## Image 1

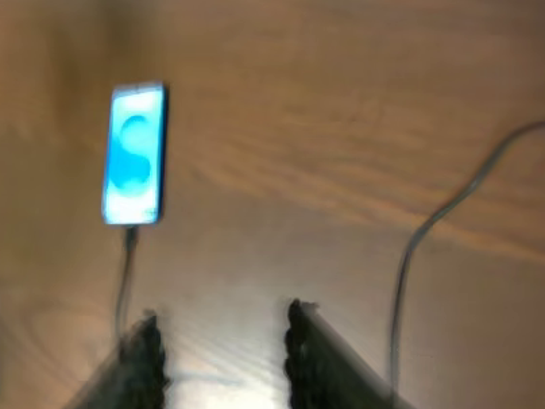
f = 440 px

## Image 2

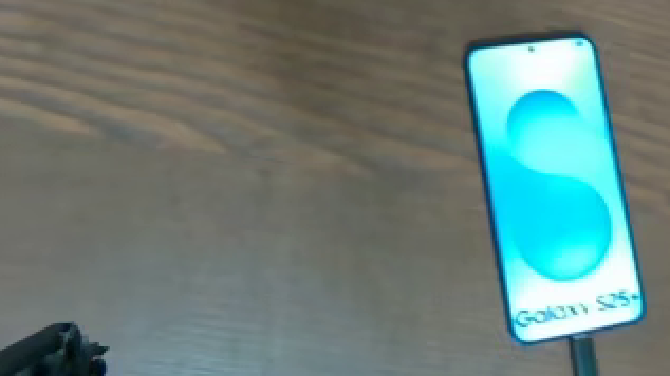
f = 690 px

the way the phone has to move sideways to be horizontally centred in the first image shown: right.
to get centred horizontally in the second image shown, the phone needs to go left.
